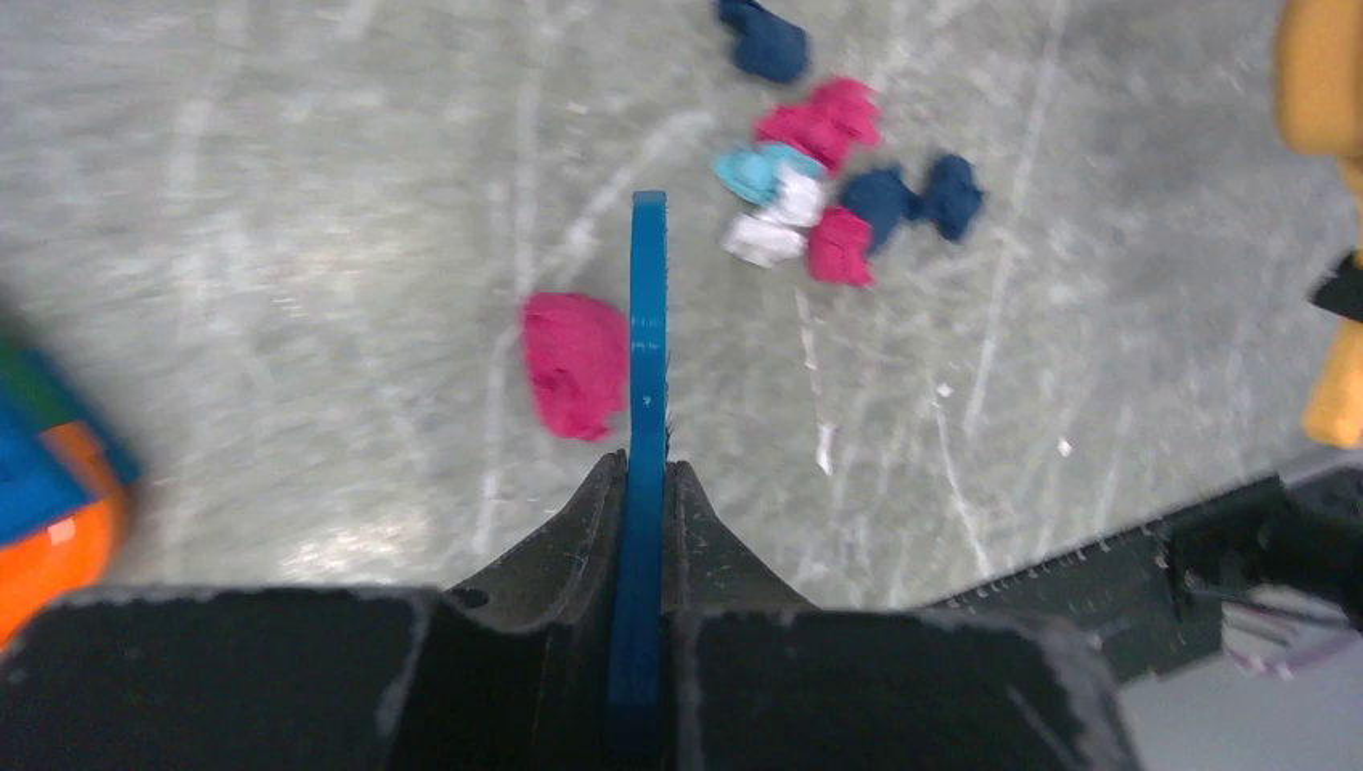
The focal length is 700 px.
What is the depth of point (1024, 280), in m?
0.425
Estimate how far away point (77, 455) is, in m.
0.265
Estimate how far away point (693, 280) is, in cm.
36.2
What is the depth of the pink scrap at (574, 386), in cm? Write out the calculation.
True size ≈ 6.6 cm
Edge pixels: (574, 294), (574, 437)
Apparent size = 437 - 294 = 143 px
Distance = focal length · true size / apparent size = 700 · 6.6 / 143 = 32.3 cm
